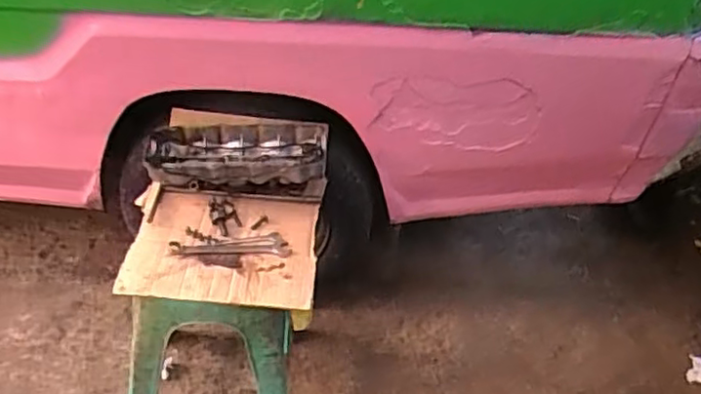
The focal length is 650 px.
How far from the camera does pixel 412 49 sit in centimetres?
110.1

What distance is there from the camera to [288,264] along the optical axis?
1.074m

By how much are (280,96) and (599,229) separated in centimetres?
110.2

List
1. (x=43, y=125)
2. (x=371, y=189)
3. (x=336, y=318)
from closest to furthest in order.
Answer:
(x=43, y=125) < (x=371, y=189) < (x=336, y=318)

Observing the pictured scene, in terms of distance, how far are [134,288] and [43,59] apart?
0.443 meters

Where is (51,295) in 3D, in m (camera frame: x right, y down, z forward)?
(-0.708, 0.232, 1.532)

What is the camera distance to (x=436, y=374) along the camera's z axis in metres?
1.497

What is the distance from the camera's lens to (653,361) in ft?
5.189

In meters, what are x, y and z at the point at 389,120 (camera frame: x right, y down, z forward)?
(0.071, -0.141, 1.189)

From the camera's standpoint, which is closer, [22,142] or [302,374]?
[22,142]

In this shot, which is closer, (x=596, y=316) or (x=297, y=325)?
(x=297, y=325)

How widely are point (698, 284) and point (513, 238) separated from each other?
1.682ft

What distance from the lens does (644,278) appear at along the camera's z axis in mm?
1757

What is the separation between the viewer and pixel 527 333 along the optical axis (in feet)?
5.220

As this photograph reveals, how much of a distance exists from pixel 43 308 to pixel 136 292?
0.628 meters

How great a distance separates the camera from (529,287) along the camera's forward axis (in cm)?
169.4

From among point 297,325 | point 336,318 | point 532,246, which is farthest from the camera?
point 532,246

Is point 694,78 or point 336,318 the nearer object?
point 694,78

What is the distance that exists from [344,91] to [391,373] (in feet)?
2.255

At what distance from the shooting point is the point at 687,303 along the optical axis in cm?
171.1

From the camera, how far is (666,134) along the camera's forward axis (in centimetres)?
121.3

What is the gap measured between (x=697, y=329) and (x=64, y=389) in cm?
151.7

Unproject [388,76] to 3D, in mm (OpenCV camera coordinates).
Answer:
(66, -211, 1131)
